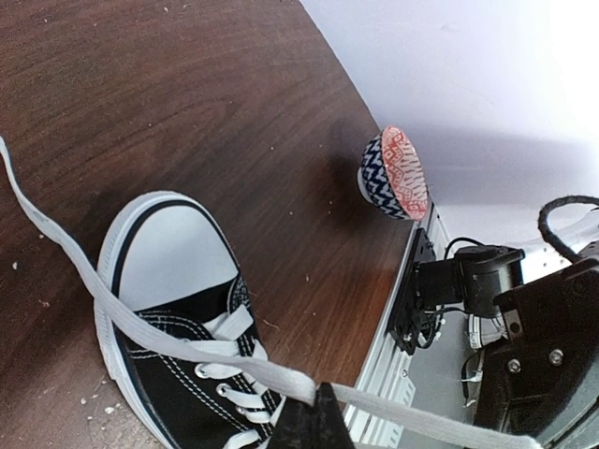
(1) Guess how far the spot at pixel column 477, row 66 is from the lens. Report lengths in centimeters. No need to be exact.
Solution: 39 cm
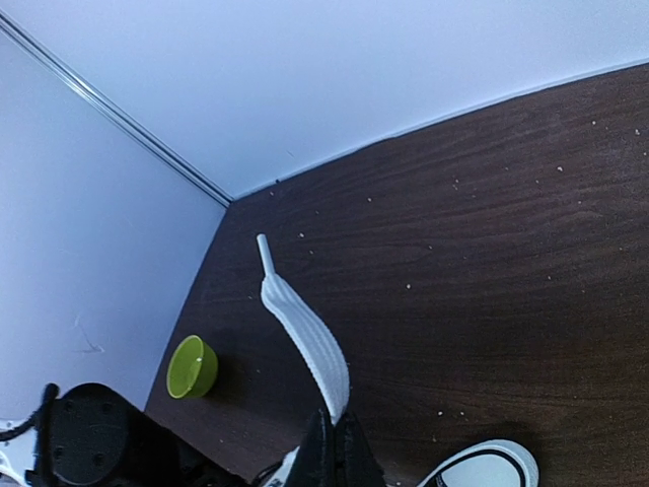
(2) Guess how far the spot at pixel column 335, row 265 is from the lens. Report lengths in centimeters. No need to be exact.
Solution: 49 cm
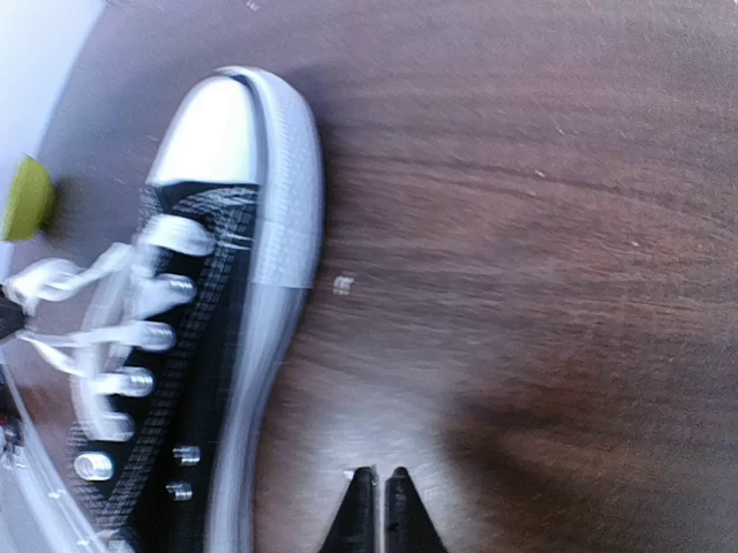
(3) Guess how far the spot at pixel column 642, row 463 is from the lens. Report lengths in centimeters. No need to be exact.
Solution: 8 cm
